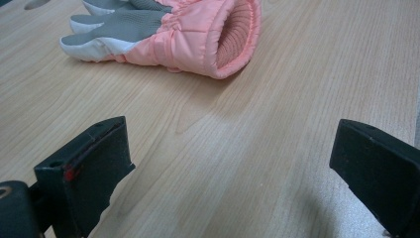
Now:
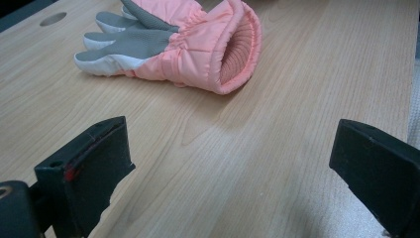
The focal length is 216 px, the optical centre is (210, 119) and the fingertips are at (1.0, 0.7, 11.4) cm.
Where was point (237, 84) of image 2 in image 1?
[235, 68]
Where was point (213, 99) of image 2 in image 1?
[209, 84]
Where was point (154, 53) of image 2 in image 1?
[145, 35]
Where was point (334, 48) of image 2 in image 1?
[337, 30]
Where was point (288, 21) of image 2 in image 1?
[289, 2]
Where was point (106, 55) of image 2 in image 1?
[94, 38]
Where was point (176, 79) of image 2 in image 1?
[170, 64]
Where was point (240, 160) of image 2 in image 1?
[238, 148]
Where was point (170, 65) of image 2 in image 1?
[163, 48]
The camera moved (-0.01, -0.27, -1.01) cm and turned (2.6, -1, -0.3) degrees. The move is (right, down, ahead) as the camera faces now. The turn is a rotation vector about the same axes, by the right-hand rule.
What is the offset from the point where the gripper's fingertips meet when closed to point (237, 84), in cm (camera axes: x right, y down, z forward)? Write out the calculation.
Match in image 1: (235, 68)
Lens distortion: small
Corrected for the turn = (235, 68) rotated by (-2.6, 1, 0.3) degrees = (239, 78)
Shift in y = 78 - 84 = -6 px, too small to triangulate
Depth ≈ 17.3 cm
Right of the camera = (x - centre x) × depth / focal length = (237 - 210) × 17.3 / 216 = 2.2 cm
Down from the camera = (y - centre y) × depth / focal length = (84 - 119) × 17.3 / 216 = -2.8 cm
Offset = (right, down, depth) - fingertips = (2.2, -2.8, 17.3) - (1.0, 0.7, 11.4) = (1.2, -3.5, 5.9) cm
Between the fingers? no
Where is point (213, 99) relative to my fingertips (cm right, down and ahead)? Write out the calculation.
Match in image 1: (209, 84)
Lens distortion: small
Corrected for the turn = (209, 84) rotated by (-2.6, 1, 0.3) degrees = (213, 94)
Shift in y = 94 - 99 = -5 px, too small to triangulate
Depth ≈ 18.2 cm
Right of the camera = (x - centre x) × depth / focal length = (213 - 210) × 18.2 / 216 = 0.3 cm
Down from the camera = (y - centre y) × depth / focal length = (99 - 119) × 18.2 / 216 = -1.7 cm
Offset = (right, down, depth) - fingertips = (0.3, -1.7, 18.2) - (1.0, 0.7, 11.4) = (-0.7, -2.4, 6.8) cm
Between the fingers? no
